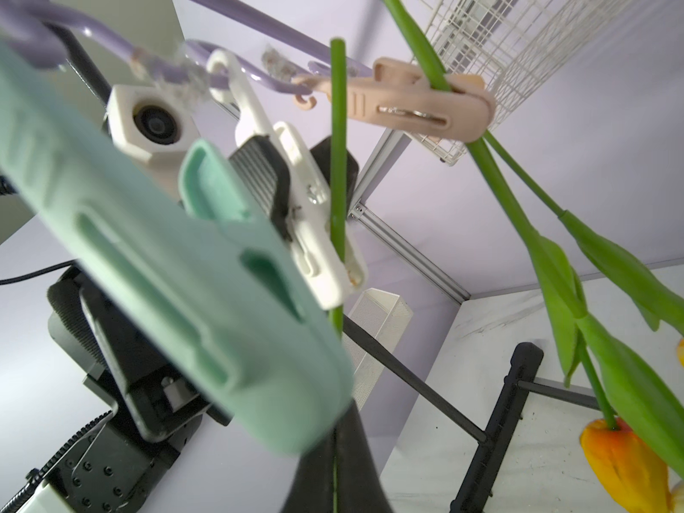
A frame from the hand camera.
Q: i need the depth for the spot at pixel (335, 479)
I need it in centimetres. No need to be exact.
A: 7
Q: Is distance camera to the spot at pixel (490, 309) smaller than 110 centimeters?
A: yes
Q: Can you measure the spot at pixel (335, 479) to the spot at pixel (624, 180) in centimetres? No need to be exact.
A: 48
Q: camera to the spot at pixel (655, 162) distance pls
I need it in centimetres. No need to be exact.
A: 33
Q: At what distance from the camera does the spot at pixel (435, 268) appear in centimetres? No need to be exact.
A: 79
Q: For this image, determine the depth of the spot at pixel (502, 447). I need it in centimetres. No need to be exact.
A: 42
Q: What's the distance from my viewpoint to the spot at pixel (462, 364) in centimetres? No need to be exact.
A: 62
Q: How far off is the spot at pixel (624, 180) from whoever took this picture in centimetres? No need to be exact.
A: 37
